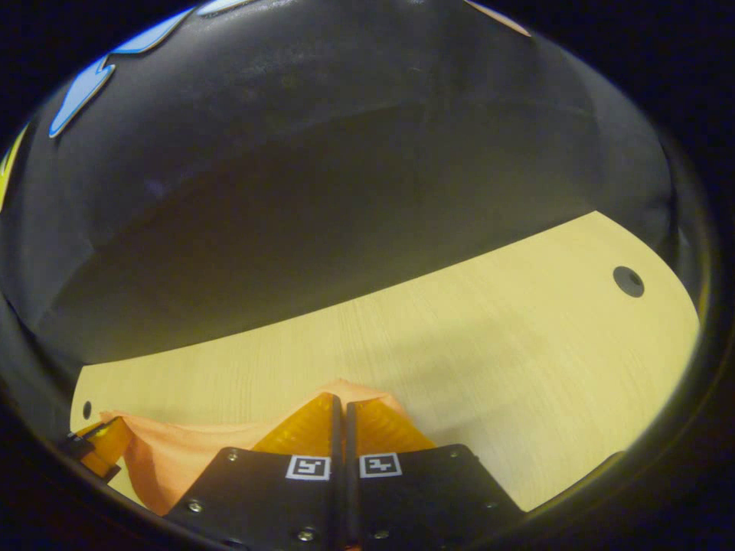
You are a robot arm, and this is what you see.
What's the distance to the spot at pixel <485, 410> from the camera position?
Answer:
0.146 m
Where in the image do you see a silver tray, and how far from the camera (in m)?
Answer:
Not visible
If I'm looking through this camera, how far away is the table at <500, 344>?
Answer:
0.194 m
